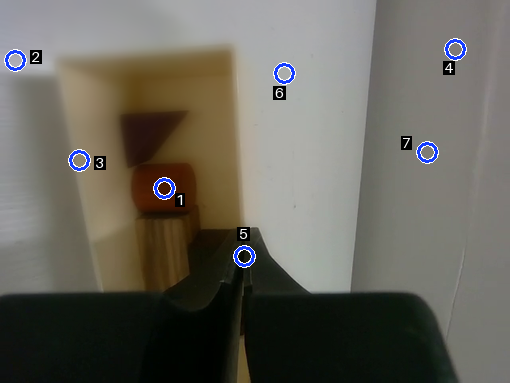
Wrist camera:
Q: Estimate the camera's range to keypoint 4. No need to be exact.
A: 17 inches
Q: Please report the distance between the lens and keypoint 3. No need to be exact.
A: 5 inches
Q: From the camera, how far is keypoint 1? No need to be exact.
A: 6 inches
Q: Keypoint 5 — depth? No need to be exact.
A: 4 inches
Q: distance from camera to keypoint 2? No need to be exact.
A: 5 inches
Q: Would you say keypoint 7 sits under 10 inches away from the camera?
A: nope
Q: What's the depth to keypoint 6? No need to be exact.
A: 11 inches
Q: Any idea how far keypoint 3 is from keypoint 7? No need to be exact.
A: 18 inches
